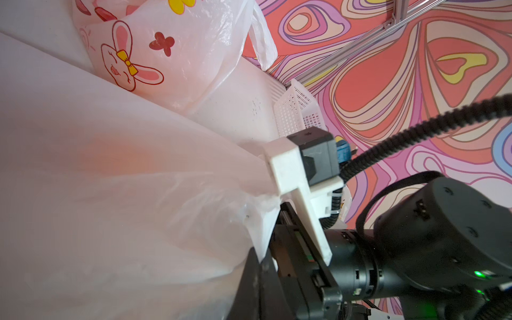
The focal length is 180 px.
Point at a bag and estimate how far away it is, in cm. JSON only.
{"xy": [164, 48], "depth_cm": 20.9}
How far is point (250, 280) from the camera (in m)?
0.07
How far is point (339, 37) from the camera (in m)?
0.67
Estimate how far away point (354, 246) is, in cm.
16.2
